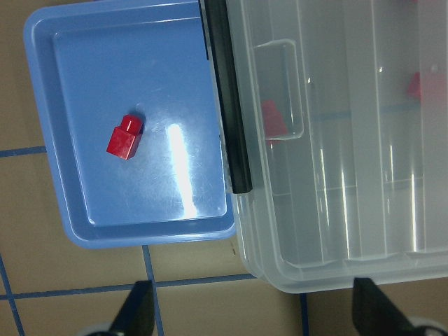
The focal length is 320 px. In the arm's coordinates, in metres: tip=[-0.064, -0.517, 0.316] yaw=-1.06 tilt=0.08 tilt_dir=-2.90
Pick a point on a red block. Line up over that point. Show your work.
Red block: pixel (127, 136)
Spot straight below the gripper: (243, 202)
Offset right in the picture ≈ -0.150 m
Offset up in the picture ≈ 0.053 m
Picture right, in the arm's axes = (cos(yaw), sin(yaw)) = (cos(-1.06), sin(-1.06)) = (0.489, -0.872)
Picture up, in the arm's axes = (-sin(yaw), cos(yaw)) = (0.872, 0.489)
Move = offset right × picture right + offset up × picture up = -0.150 × (0.489, -0.872) + 0.053 × (0.872, 0.489) = (-0.027, 0.157) m
New position = tip + move = (-0.064, -0.517) + (-0.027, 0.157) = (-0.091, -0.360) m
Distance to move = √((-0.027)² + 0.157²) = 0.159 m
Already lined up (within 0.02 m)? 0.159 ≥ 0.02, so no
